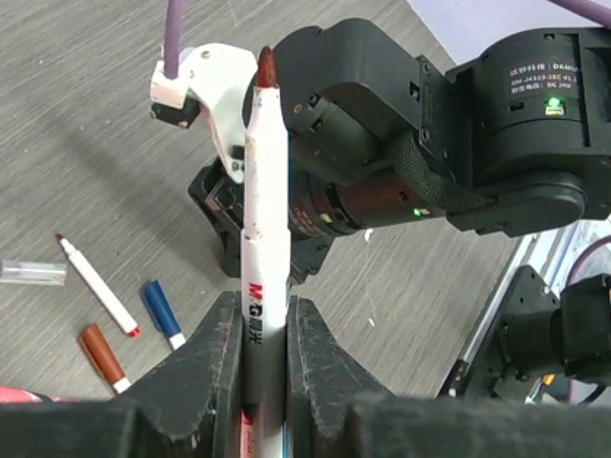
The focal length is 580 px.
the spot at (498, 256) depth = 0.649 m
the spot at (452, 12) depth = 0.722 m
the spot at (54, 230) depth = 0.386 m
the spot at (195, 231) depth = 0.448 m
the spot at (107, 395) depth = 0.373 m
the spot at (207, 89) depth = 0.312 m
